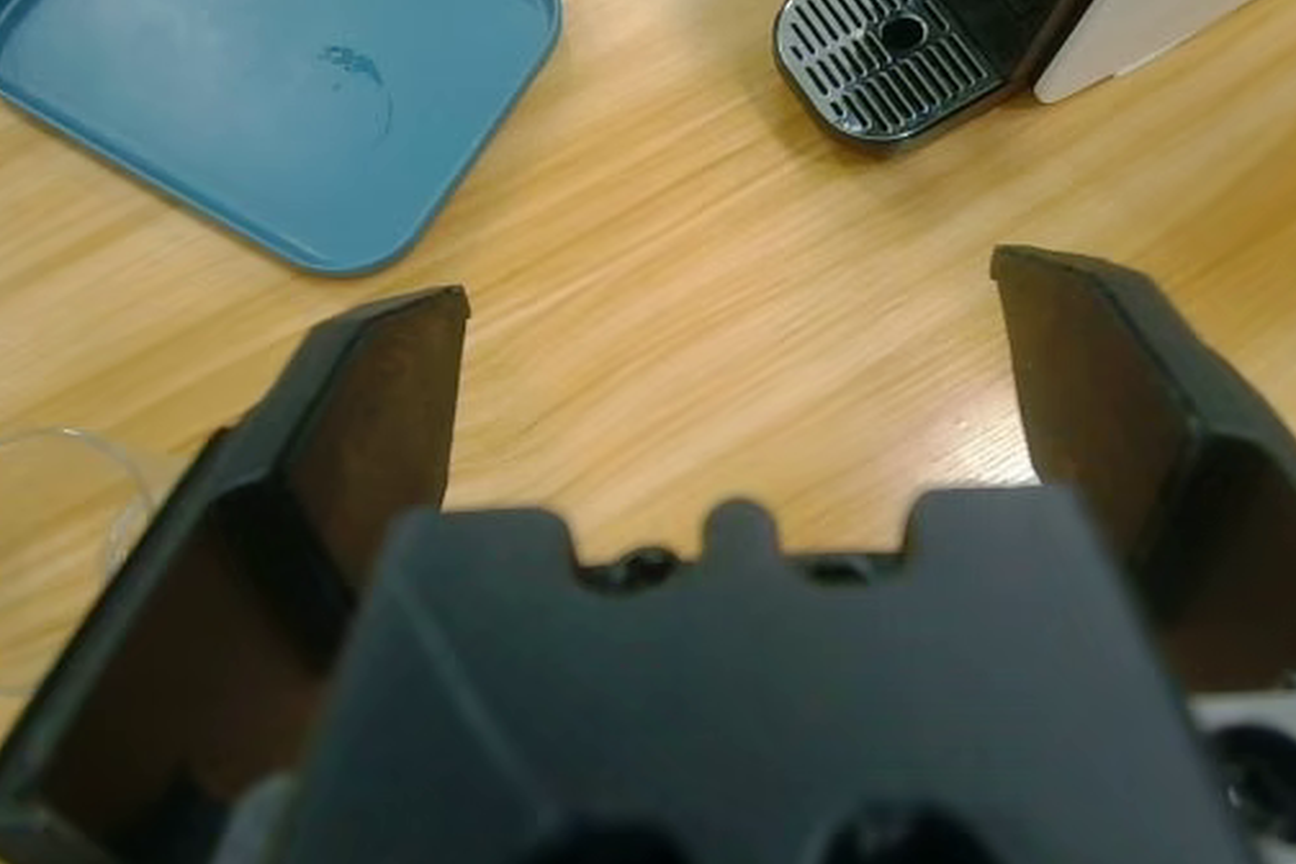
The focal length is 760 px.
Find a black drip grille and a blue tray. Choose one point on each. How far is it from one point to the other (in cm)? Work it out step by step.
Black drip grille: pixel (875, 55), depth ≈ 32.0 cm
Blue tray: pixel (271, 34), depth ≈ 34.0 cm
Gap across the image ≈ 26.6 cm
Depth gap = 34.0 - 32.0 = 2.0 cm
Straight-line distance = sqrt(gap across the image^2 + depth gap^2) = sqrt(26.6^2 + 2.0^2) = 26.7 cm
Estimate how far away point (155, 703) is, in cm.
6.2
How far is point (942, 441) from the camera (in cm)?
30.2
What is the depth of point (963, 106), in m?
0.316
